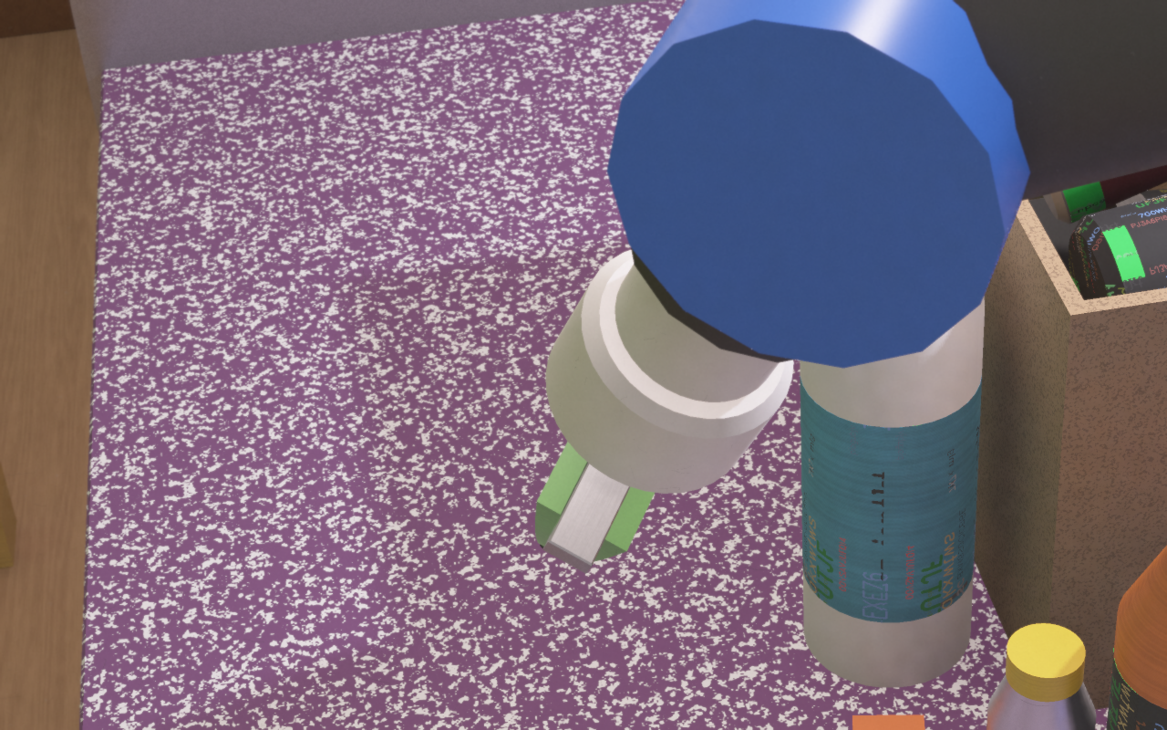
The surface at 504,222 sits deeper in the scene than the surface at 852,430, by 39.5 cm.
Measured in 3D, the distance from the surface at 504,222 to the surface at 852,430 is 43.8 cm.
The surface at 975,562 has a depth from the camera of 115.5 cm.
